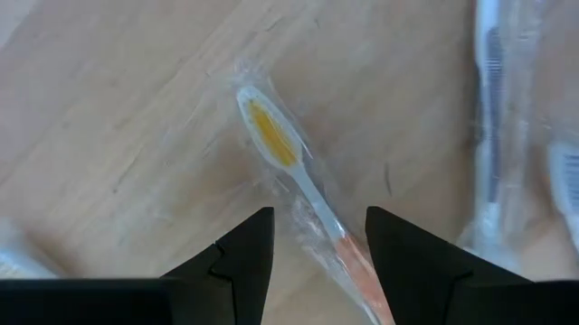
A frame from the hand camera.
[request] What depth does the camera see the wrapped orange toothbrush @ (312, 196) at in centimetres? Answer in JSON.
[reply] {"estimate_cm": 11}
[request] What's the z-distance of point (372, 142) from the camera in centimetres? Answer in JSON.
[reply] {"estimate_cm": 10}
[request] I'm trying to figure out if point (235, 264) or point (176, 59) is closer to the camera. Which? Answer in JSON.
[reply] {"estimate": "point (235, 264)"}
